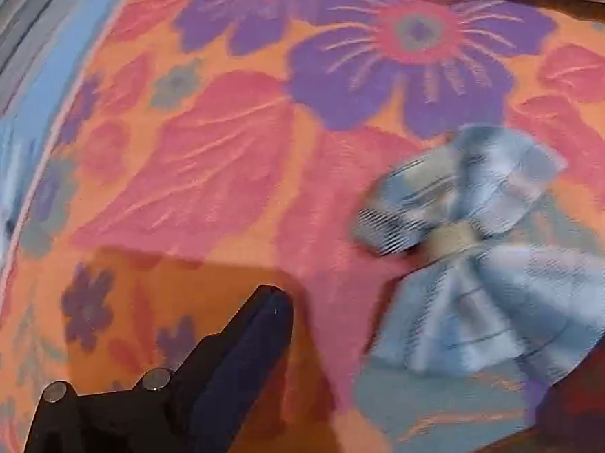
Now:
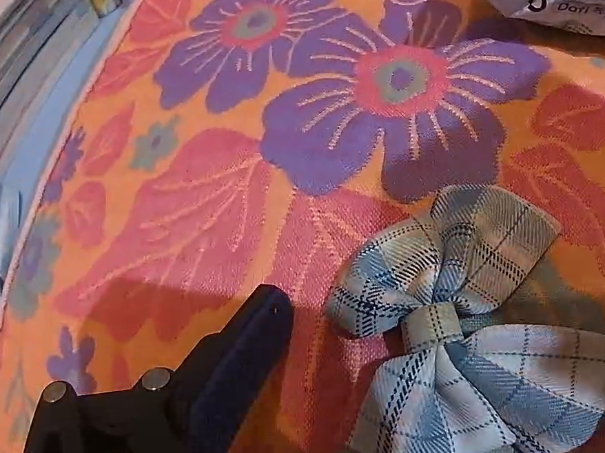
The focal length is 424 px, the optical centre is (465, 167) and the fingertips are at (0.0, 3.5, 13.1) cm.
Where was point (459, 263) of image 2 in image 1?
[475, 188]
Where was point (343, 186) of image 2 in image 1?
[366, 123]
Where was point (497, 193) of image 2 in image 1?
[508, 133]
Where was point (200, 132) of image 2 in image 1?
[223, 74]
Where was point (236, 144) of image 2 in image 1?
[260, 84]
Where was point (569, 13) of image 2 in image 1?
out of view
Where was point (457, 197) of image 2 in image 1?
[474, 133]
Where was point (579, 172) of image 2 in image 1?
[580, 121]
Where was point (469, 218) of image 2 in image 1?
[484, 151]
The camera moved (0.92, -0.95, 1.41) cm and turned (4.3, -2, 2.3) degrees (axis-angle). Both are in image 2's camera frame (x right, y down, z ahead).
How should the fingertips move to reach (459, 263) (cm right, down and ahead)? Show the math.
Match in image 1: (475, 188)
Lens distortion: small
Without the rotation = (475, 188) rotated by (-4.3, 2, -2.3) degrees = (491, 219)
Shift in y = 219 - 263 = -44 px
Pixels from centre = 219 - 167 = 52 px
Depth = (focal length * move down - pixels from centre * move ahead) / shift = (424 * (-0.95) - 52 * 1.41) / (-44) = (-402.8 - 73.32) / (-44) = -476.12 / (-44) = 10.8 cm
Right of the camera = (x - centre x) * depth / focal length = (459 - 465) * 10.8 / 424 = -0.2 cm
Down from the camera = (y - centre y) * depth / focal length = (263 - 167) * 10.8 / 424 = 2.4 cm
Offset = (right, down, depth) - fingertips = (-0.2, 2.4, 10.8) - (0.0, 3.5, 13.1) = (-0.2, -1.1, -2.3) cm
Would closing now pinch that exact spot? maybe
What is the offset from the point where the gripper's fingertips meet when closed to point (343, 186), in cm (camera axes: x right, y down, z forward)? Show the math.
Match in image 1: (366, 123)
Lens distortion: small
Without the rotation = (366, 123) rotated by (-4.3, 2, -2.3) degrees = (381, 159)
Shift in x = 381 - 343 = 38 px
Pixels from centre = 381 - 465 = -84 px
Depth = (focal length * move right - pixels from centre * move ahead) / shift = (424 * 0.92 - (-84) * 1.41) / 38 = (390.08 - (-118.44)) / 38 = 508.52 / 38 = 13.4 cm
Right of the camera = (x - centre x) * depth / focal length = (343 - 465) * 13.4 / 424 = -3.9 cm
Down from the camera = (y - centre y) * depth / focal length = (186 - 167) * 13.4 / 424 = 0.6 cm
Offset = (right, down, depth) - fingertips = (-3.9, 0.6, 13.4) - (0.0, 3.5, 13.1) = (-3.9, -2.9, 0.3) cm
Would closing now pinch that exact spot? no
